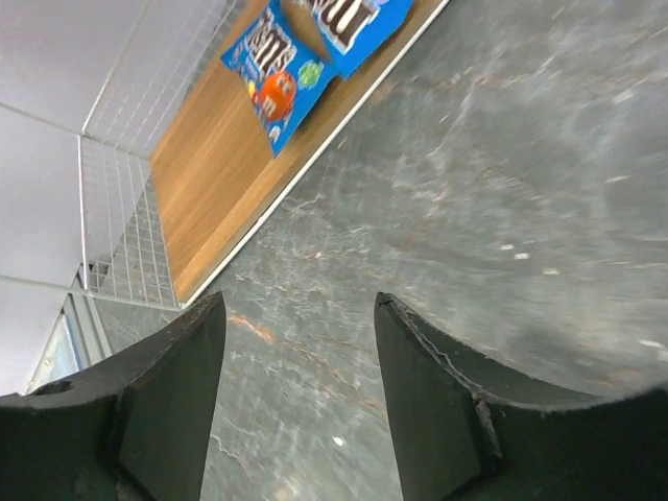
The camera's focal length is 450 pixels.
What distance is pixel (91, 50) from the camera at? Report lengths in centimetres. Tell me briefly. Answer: In camera coordinates, pixel (91, 50) has a depth of 46.7cm.
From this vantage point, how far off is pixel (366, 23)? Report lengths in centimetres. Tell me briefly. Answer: From where the picture was taken, pixel (366, 23) is about 24.3cm away.
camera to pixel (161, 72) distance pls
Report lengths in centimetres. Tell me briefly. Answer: In camera coordinates, pixel (161, 72) has a depth of 42.3cm.
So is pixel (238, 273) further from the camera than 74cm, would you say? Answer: No.
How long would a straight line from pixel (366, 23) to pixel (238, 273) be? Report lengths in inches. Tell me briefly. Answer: Between pixel (366, 23) and pixel (238, 273), the distance is 7.4in.
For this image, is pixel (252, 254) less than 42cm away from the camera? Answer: Yes.
